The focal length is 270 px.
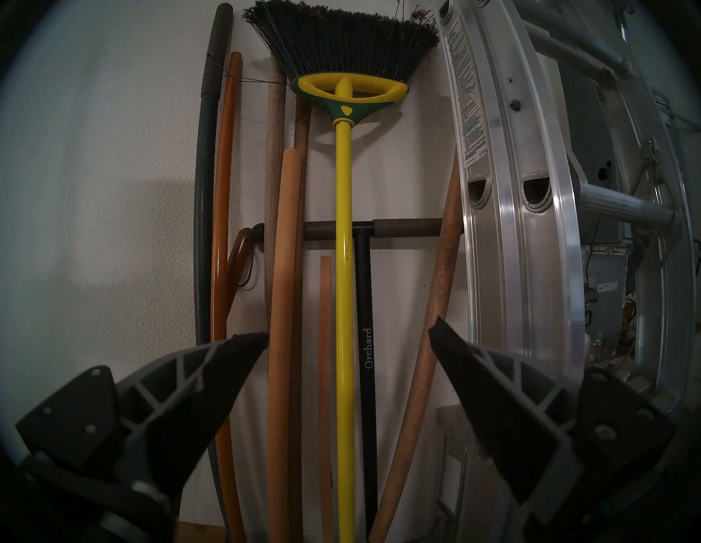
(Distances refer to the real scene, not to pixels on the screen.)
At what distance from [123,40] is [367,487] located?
1.10 m

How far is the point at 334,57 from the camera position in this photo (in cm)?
39.7

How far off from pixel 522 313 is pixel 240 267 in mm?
429

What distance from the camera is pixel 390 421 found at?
1.801 ft

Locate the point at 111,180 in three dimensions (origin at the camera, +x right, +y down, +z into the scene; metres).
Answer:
(-0.452, -0.164, 0.441)

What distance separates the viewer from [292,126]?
17.22 inches

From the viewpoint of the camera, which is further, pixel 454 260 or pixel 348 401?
pixel 454 260

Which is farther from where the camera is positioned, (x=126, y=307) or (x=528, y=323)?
(x=126, y=307)

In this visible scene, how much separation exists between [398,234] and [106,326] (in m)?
0.59

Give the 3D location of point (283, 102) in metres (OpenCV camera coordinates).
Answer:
(-0.105, -0.271, 0.419)

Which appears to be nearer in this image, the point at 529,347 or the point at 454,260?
the point at 529,347

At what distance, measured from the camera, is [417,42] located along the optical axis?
0.46 m

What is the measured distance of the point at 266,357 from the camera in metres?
0.51

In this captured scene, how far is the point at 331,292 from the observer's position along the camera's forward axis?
49.6 cm

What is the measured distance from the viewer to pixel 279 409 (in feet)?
1.17

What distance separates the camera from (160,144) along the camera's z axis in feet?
1.49

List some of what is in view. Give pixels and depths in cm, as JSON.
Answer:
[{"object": "ladder", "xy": [531, 227], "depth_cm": 25.6}, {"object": "broom", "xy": [343, 265], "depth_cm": 36.5}]

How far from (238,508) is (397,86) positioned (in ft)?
2.40
